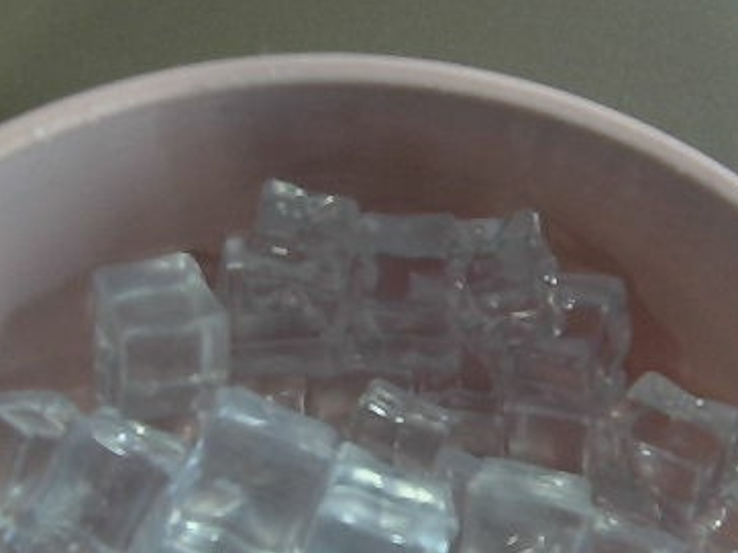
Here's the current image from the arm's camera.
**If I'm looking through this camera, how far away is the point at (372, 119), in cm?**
roughly 13.4 centimeters

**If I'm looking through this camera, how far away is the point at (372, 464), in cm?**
roughly 16.6 centimeters

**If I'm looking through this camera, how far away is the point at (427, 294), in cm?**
roughly 17.6 centimeters

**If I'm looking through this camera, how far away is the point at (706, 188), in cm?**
roughly 12.3 centimeters

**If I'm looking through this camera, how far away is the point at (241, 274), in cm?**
roughly 17.5 centimeters

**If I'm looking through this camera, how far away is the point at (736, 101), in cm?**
roughly 21.8 centimeters

